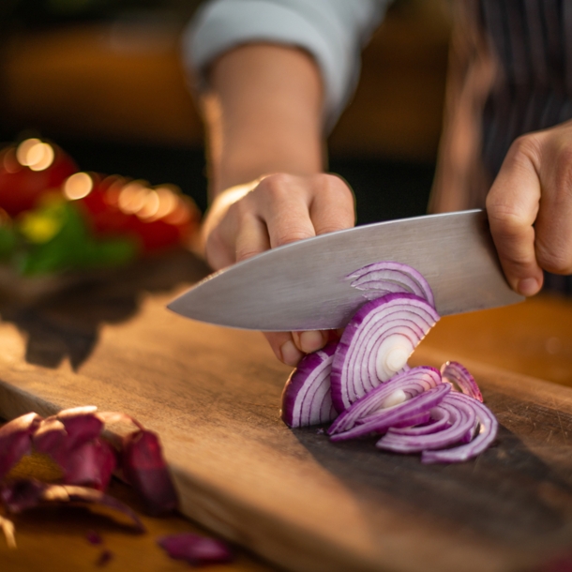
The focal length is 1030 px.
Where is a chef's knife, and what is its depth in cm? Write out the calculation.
Position in the image: (343, 252)
Endpoints: (169, 306), (495, 252)
Apparent size = √((495 − 169)² + (306 − 252)²) = 330 px
Actual size ≈ 18.5 cm
Depth = focal length × actual size ÷ apparent size = 1030 × 18.5 ÷ 330 = 57.7 cm
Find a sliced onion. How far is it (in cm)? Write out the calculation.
Position in the image: (384, 394)
Endpoints: (328, 429), (437, 370)
Apparent size = √((437 − 328)² + (429 − 370)²) = 124 px
Actual size ≈ 6.7 cm
Depth = focal length × actual size ÷ apparent size = 1030 × 6.7 ÷ 124 = 55.7 cm
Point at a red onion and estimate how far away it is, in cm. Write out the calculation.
Position in the image: (378, 344)
Endpoints: (332, 400), (419, 297)
Apparent size = √((419 − 332)² + (400 − 297)²) = 135 px
Actual size ≈ 7.3 cm
Depth = focal length × actual size ÷ apparent size = 1030 × 7.3 ÷ 135 = 55.7 cm
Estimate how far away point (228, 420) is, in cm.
56.8
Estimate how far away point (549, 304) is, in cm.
82.7
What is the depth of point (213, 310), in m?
0.564
